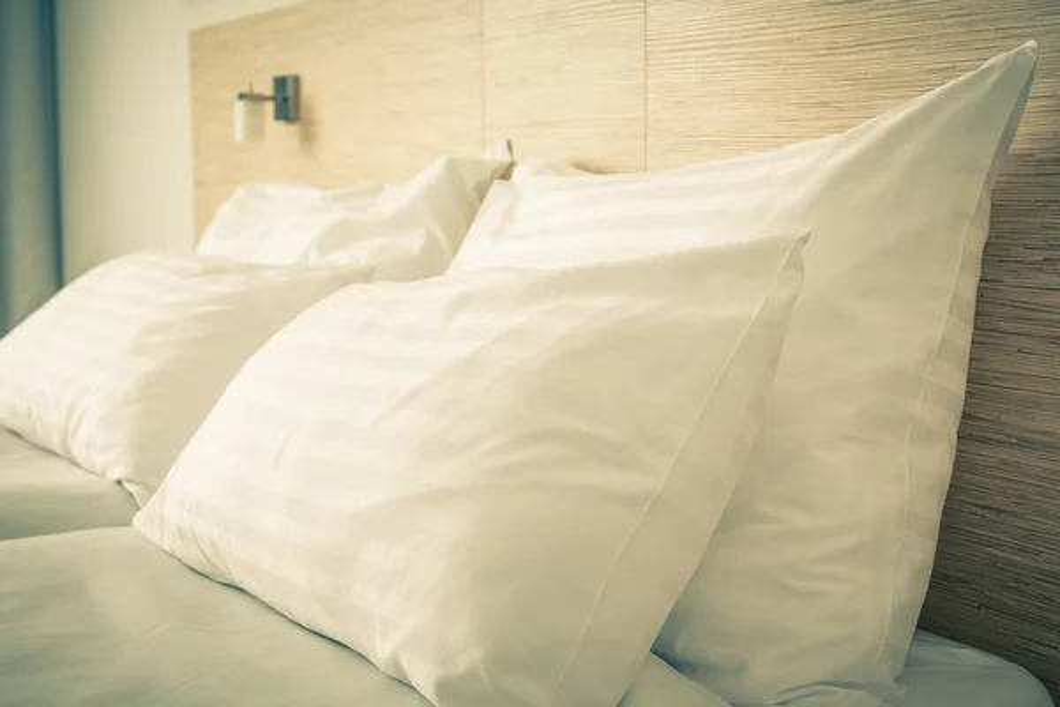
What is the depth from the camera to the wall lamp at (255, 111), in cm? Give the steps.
Edges: (298, 75), (236, 140)
True size parallel to the image plane ≈ 21.8 cm
Apparent size = √((298 - 236)² + (140 - 75)²) = 90 px
Focal length ≈ 950 px
Distance = focal length · true size / apparent size = 950 · 21.8 / 90 = 230.1 cm
